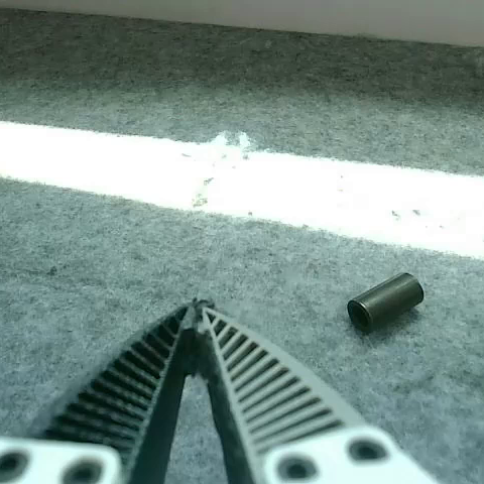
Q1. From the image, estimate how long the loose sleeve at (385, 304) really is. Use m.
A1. 0.038 meters.

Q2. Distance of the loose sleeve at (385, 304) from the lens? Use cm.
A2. 22.0 centimeters.

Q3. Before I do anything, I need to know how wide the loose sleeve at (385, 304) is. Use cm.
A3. 1.8 centimeters.

